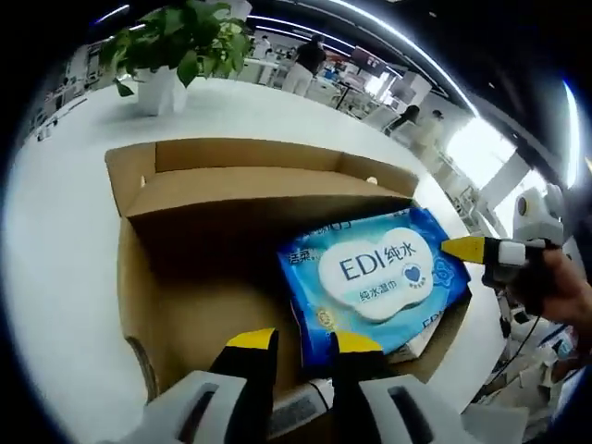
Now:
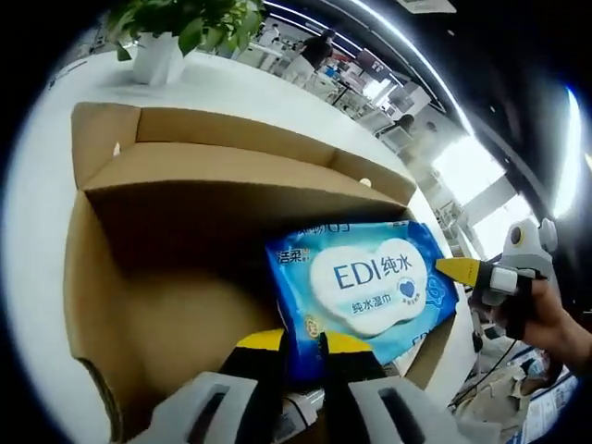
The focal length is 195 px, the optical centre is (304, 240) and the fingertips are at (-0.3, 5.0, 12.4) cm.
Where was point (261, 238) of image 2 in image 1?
[273, 243]
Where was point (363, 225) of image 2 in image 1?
[364, 220]
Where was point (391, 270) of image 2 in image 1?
[395, 258]
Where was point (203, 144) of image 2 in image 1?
[215, 167]
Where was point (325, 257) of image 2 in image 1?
[331, 254]
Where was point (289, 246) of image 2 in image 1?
[297, 248]
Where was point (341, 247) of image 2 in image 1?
[346, 243]
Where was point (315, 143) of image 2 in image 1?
[320, 151]
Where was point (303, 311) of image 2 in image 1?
[314, 304]
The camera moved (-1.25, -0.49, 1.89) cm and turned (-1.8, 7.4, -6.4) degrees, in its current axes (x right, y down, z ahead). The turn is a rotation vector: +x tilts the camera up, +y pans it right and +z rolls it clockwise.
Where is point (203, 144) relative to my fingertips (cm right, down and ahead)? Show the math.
Match in image 1: (215, 167)
Lens distortion: too large to triangulate
Estimated depth ≈ 17.5 cm
Right of the camera ≈ -11.3 cm
Down from the camera ≈ -10.6 cm
From the fingertips = (right, down, depth) - fingertips = (-11.3, -10.6, 17.5) - (-0.3, 5.0, 12.4) = (-11.0, -15.6, 5.1) cm
Between the fingers? no
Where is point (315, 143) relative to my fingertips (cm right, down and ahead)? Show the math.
Match in image 1: (320, 151)
Lens distortion: too large to triangulate
Estimated depth ≈ 26.8 cm
Right of the camera ≈ 1.6 cm
Down from the camera ≈ -14.6 cm
From the fingertips = (right, down, depth) - fingertips = (1.6, -14.6, 26.8) - (-0.3, 5.0, 12.4) = (1.9, -19.6, 14.4) cm
Between the fingers? no
